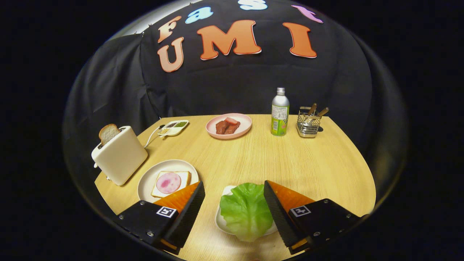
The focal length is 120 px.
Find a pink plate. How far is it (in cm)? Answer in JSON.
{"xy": [239, 117], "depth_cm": 57.4}
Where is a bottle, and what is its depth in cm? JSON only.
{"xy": [281, 103], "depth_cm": 33.8}
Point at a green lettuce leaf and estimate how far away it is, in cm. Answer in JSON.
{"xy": [247, 210], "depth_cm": 15.9}
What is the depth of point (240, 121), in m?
0.551
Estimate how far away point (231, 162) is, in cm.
34.3
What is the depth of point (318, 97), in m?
0.510
